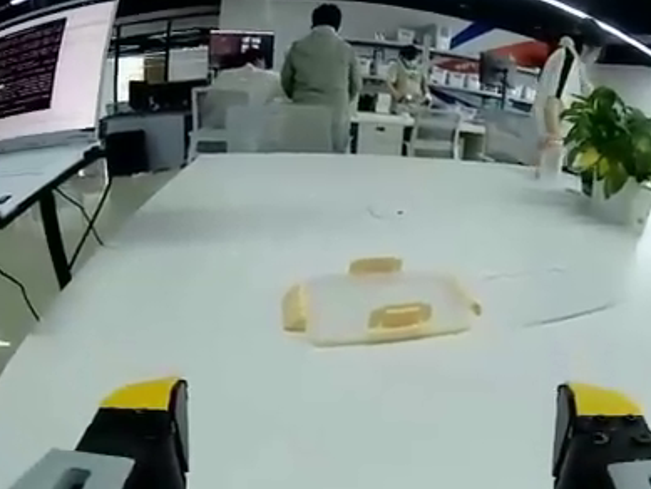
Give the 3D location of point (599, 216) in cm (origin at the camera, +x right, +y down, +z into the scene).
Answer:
(68.6, -6.0, 69.5)

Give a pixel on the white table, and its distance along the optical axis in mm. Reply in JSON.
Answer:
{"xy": [397, 461], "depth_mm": 202}

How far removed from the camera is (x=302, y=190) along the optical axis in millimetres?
767

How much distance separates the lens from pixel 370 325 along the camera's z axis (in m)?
0.320

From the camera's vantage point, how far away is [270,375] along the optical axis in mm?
278

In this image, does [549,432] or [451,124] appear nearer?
[549,432]

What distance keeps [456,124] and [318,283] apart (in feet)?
10.436

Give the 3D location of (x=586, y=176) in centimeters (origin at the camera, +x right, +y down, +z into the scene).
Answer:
(77.0, -19.5, 82.9)

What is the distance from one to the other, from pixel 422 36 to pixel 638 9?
3.774 meters

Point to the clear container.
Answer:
(380,308)

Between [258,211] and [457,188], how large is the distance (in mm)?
515

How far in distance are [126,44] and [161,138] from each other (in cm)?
195.5

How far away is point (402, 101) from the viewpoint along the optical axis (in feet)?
14.125

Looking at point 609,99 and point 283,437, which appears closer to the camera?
point 283,437

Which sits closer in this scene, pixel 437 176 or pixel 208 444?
pixel 208 444

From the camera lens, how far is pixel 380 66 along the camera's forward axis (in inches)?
213.36

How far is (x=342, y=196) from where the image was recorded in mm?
740

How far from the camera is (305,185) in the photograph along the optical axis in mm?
815

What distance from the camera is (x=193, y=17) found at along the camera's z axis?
4.431m
